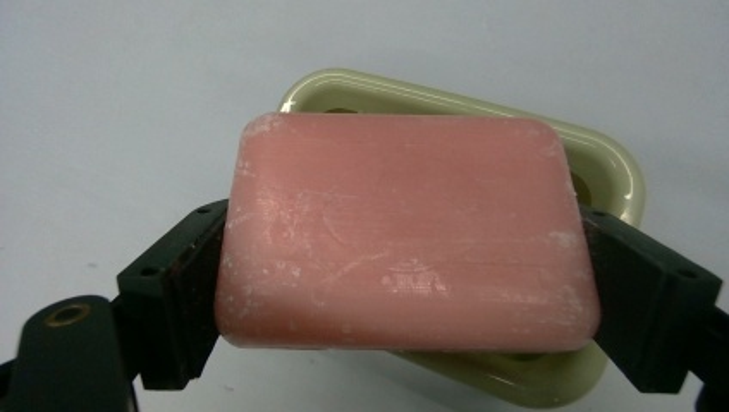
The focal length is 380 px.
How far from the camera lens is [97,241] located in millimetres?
172

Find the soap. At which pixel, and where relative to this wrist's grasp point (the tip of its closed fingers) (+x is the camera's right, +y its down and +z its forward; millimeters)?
[404, 232], offset (-1, -1, -39)

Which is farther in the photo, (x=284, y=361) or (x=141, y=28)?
(x=141, y=28)

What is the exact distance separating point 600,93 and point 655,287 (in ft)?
0.379

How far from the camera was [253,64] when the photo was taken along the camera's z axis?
0.187 meters

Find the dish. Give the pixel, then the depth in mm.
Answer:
(612, 172), 112 mm

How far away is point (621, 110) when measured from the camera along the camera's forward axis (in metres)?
0.148

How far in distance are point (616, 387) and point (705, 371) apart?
0.072 meters

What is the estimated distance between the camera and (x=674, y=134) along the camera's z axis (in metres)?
0.142

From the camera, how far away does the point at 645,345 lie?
0.220ft

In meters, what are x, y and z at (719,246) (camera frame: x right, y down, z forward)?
(0.123, 0.014, 0.129)

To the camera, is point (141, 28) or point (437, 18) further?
point (141, 28)

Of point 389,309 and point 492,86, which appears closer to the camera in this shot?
point 389,309

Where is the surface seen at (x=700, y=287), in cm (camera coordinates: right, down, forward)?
(5.6, 1.4, 6.2)

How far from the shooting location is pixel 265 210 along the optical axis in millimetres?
76

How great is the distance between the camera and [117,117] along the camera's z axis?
19.2 centimetres

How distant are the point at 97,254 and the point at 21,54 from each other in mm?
145

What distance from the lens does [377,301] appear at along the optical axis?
0.068m

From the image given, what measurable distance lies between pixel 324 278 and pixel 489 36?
148 mm
